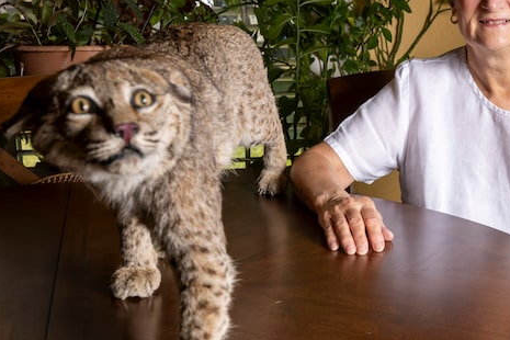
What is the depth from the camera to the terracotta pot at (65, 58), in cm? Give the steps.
Edge pixels: (16, 50), (104, 49)
True size across the line of sight ≈ 27.6 cm
Apparent size = √((104 − 16)² + (50 − 49)²) = 88 px
Focal length ≈ 750 px
Distance = focal length × true size / apparent size = 750 × 27.6 / 88 = 235.2 cm
